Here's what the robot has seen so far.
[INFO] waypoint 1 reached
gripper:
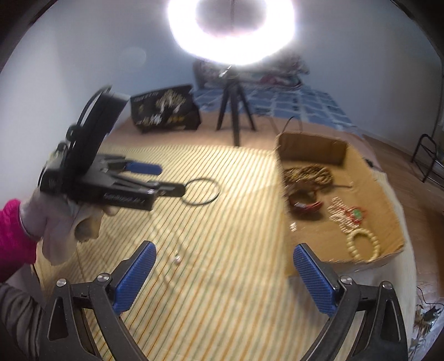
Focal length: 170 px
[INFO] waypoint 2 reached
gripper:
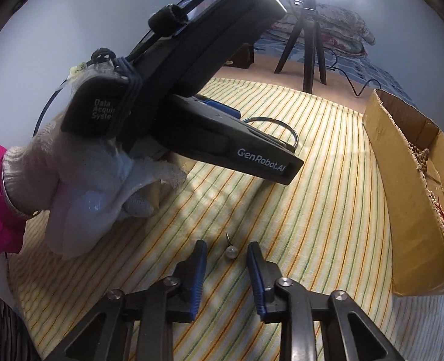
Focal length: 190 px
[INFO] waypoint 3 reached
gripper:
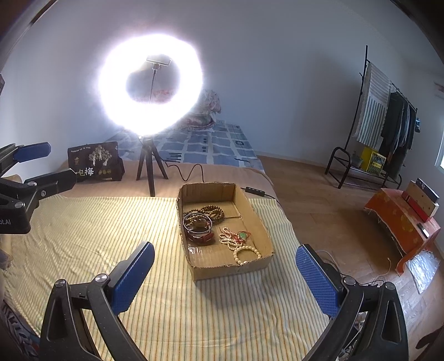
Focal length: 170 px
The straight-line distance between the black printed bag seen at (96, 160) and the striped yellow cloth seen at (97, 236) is 0.308 metres.
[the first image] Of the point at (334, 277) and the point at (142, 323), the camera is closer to the point at (334, 277).
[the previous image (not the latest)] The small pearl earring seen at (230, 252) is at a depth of 0.123 metres.
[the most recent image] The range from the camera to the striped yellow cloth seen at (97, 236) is 0.336 metres.
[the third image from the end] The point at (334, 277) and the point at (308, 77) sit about 1.685 metres from each other.
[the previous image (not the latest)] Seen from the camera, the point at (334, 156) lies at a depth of 0.176 metres.
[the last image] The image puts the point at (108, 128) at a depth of 0.962 metres.
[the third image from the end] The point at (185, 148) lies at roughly 0.412 metres from the camera.
